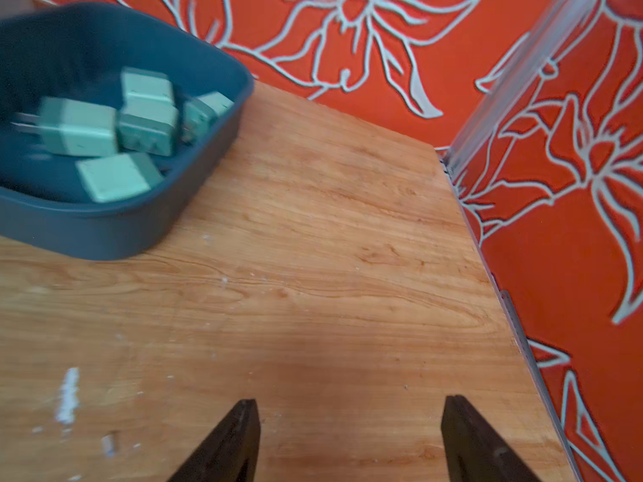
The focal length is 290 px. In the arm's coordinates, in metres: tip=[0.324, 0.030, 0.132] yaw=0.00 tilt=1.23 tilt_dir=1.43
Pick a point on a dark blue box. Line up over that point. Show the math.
Dark blue box: pixel (83, 238)
Going straight down, the gripper lands at: (280, 466)
Offset right in the picture ≈ -0.144 m
Offset up in the picture ≈ 0.093 m
Picture right, in the arm's axes = (cos(yaw), sin(yaw)) = (cos(0.00), sin(0.00)) = (1.000, 0.000)
Picture up, in the arm's axes = (-sin(yaw), cos(yaw)) = (0.000, 1.000)
Move = offset right · picture right + offset up · picture up = -0.144 · (1.000, 0.000) + 0.093 · (0.000, 1.000) = (-0.144, 0.093) m
Goal = tip + move = (0.324, 0.030) + (-0.144, 0.093) = (0.180, 0.123) m
Distance to move = √((-0.144)² + 0.093²) = 0.171 m
Lined up to begin with (within 0.02 m)? 0.171 ≥ 0.02, so no
